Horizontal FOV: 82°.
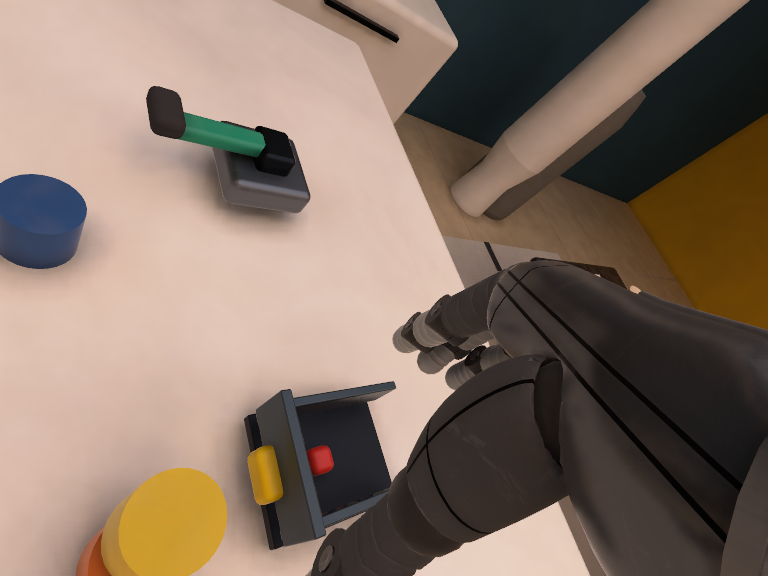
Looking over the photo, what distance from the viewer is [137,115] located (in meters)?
0.59

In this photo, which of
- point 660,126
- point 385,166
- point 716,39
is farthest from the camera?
point 660,126

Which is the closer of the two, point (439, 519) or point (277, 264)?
point (439, 519)

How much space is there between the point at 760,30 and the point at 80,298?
4.61 m

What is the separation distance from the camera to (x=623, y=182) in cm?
487.6

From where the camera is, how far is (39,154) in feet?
1.59

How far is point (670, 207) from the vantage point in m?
5.11

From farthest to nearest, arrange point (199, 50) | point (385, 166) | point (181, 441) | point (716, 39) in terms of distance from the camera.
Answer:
point (716, 39) > point (385, 166) > point (199, 50) > point (181, 441)

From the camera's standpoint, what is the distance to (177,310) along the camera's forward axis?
1.618 ft

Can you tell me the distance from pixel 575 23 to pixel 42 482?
3202mm

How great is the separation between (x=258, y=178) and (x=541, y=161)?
2062 millimetres

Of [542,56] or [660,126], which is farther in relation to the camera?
[660,126]

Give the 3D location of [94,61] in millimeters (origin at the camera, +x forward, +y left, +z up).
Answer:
(596, 393, 308)

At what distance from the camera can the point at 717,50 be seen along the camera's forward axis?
130.02 inches

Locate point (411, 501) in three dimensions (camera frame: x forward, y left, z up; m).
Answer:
(0.088, -0.006, -0.043)

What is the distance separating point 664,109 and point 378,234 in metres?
4.14

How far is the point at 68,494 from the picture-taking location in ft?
1.18

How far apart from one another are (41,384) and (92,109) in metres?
0.36

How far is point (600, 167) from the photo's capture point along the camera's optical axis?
4382 mm

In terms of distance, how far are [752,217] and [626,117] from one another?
3433 millimetres

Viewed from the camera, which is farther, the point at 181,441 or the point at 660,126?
the point at 660,126

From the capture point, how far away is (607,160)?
14.102 feet

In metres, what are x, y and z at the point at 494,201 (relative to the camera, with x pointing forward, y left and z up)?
(2.618, -0.660, 0.516)
